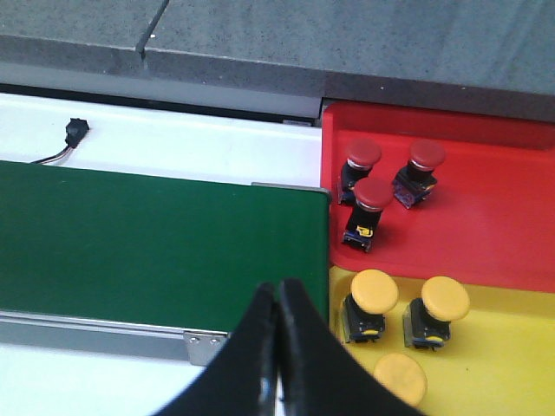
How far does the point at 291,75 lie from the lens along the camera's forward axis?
0.51m

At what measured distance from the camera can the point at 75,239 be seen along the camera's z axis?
0.37 metres

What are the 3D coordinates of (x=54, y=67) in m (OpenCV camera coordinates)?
(-0.277, -0.165, 0.542)

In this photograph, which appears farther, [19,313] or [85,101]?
[85,101]

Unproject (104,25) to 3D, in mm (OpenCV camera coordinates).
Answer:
(-210, -213, 531)

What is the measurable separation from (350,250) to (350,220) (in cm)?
3.8

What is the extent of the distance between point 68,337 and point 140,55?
12.80 inches

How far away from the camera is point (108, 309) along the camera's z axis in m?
0.33

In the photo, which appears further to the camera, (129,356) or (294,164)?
(294,164)

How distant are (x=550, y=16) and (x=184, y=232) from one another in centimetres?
60.9

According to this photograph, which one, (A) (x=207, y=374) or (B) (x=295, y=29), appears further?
(B) (x=295, y=29)

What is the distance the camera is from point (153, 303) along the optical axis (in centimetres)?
33.5

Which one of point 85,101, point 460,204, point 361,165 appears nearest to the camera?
point 361,165

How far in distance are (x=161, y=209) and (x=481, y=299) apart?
0.31 metres

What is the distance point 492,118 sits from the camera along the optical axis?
538mm

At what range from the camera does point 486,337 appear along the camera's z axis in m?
0.40

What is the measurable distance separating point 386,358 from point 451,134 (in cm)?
35.3

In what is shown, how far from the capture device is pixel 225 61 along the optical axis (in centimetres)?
50.8

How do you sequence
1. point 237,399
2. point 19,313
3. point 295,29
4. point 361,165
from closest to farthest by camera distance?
point 237,399 < point 19,313 < point 361,165 < point 295,29

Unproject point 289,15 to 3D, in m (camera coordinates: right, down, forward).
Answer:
(0.019, -0.245, 0.575)

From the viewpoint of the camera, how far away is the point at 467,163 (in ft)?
1.78

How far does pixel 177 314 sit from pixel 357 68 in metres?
0.35

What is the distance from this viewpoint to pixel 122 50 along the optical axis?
0.51m
